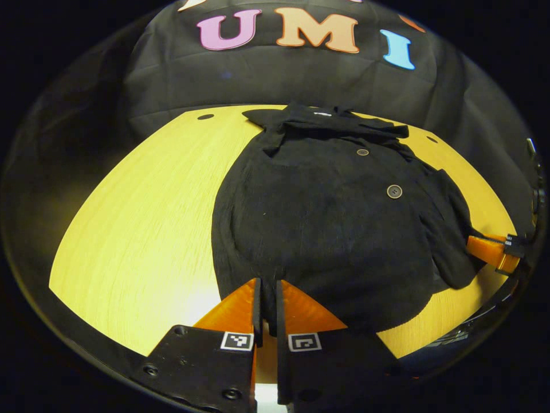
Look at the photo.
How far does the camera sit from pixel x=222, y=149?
Somewhere near 11.6 inches.
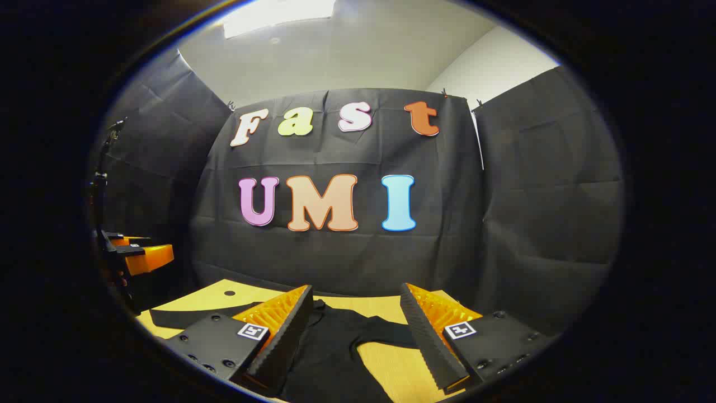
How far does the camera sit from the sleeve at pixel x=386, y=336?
Somewhere near 17.0 inches.
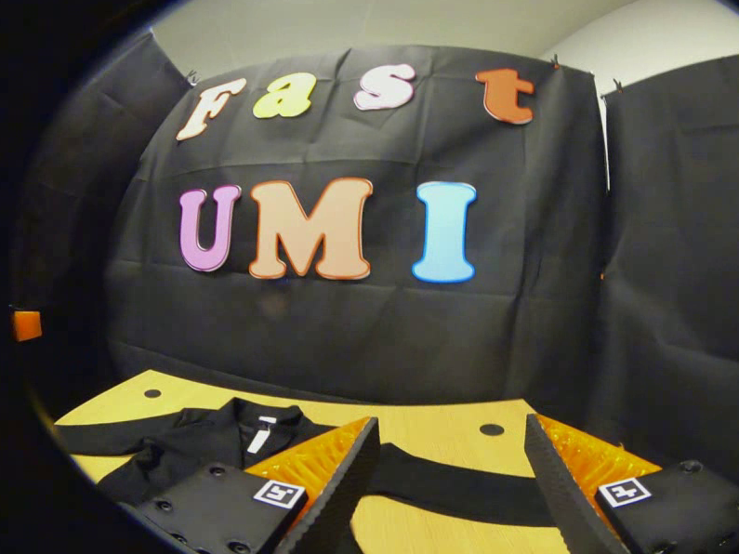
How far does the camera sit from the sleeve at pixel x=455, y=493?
Somewhere near 12.7 inches.
